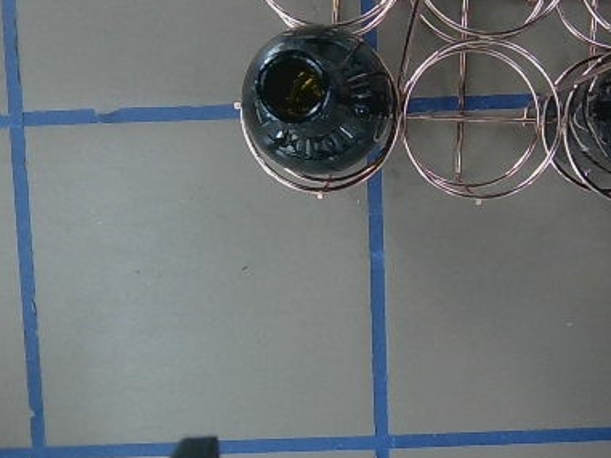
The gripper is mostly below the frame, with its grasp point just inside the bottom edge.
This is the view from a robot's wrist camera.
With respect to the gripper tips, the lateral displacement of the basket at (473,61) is 4.6 centimeters to the right.
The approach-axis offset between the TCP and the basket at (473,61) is 35.7 centimeters.
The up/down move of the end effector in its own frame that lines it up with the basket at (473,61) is 10.3 centimeters up.
